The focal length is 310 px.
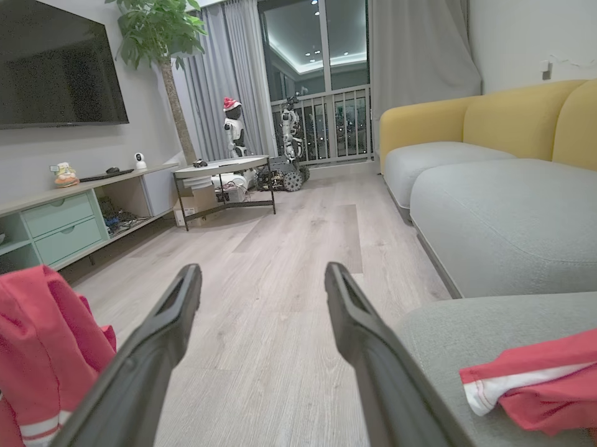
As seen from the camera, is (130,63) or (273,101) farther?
(273,101)

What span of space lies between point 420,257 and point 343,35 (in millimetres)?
3186

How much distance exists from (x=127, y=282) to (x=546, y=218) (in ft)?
5.523

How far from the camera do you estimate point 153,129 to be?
2.767 meters

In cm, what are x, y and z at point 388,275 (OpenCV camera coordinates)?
(36.7, 21.8, 134.3)

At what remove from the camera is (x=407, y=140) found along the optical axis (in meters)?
2.750

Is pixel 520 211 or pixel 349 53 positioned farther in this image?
pixel 349 53

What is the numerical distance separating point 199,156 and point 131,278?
2279 mm

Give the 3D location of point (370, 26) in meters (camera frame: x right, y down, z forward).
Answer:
(0.753, -2.068, 3.340)

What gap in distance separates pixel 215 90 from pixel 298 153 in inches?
50.75

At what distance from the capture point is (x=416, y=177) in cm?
173.1

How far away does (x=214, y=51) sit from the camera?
11.495ft

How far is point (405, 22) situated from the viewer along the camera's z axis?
10.609 feet

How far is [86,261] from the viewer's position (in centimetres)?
193.4

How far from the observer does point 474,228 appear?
0.894 m

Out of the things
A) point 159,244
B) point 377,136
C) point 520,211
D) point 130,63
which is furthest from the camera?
point 377,136

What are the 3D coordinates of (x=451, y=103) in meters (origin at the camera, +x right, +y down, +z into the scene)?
(1.210, -0.956, 2.629)

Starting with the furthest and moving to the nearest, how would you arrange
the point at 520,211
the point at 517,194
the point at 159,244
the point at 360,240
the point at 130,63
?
the point at 130,63
the point at 159,244
the point at 360,240
the point at 517,194
the point at 520,211

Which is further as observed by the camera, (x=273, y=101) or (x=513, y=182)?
(x=273, y=101)

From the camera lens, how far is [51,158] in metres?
1.756

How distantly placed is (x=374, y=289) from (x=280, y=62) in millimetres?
3464

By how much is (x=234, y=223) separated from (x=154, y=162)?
1082mm

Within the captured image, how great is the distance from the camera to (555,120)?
1.513 meters
